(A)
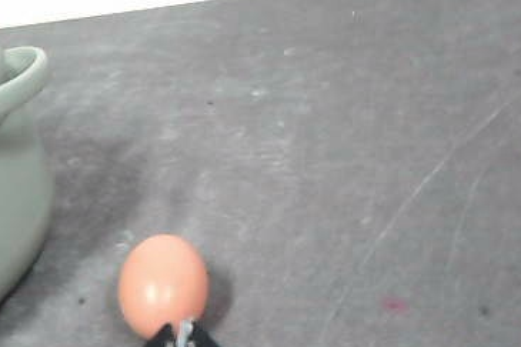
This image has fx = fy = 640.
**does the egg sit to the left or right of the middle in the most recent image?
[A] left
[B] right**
[A]

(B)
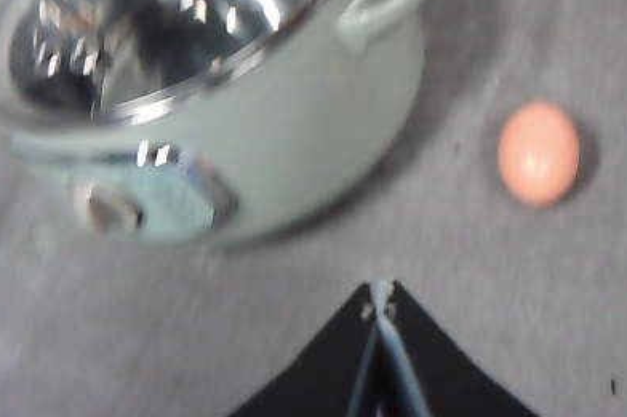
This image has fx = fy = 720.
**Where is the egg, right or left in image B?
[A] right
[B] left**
[A]

